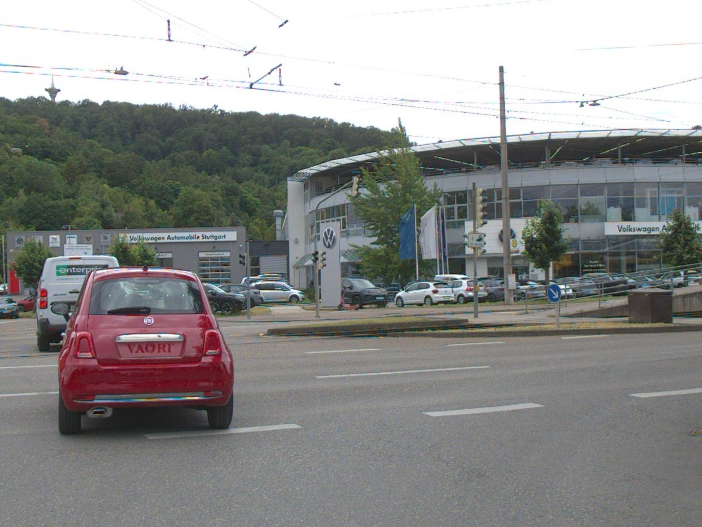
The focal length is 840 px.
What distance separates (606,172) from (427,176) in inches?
611

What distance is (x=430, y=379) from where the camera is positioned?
11.7 metres

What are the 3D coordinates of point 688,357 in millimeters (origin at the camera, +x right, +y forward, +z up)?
(5646, 14371, -1506)

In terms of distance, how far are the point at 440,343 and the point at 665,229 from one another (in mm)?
60734

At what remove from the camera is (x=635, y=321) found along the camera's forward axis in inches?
839

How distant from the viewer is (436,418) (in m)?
8.74

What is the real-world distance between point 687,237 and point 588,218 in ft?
49.7

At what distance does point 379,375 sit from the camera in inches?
477

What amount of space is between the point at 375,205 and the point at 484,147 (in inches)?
547

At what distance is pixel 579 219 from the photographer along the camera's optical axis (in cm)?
7256

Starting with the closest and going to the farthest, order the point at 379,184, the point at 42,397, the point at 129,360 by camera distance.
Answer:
the point at 129,360, the point at 42,397, the point at 379,184

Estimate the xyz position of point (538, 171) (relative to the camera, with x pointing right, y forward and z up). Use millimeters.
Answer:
(16121, 72968, 7523)

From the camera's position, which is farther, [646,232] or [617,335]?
[646,232]

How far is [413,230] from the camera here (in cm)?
6561

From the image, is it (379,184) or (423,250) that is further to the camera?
(379,184)

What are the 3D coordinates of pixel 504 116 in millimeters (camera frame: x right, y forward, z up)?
(8758, 48639, 8021)

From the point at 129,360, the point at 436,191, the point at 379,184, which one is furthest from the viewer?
the point at 379,184

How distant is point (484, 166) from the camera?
247ft

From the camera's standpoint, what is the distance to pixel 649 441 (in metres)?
7.93

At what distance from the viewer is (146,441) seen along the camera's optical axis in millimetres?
7356

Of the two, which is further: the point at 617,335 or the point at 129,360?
the point at 617,335

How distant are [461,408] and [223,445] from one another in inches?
122

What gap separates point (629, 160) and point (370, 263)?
24.4 m
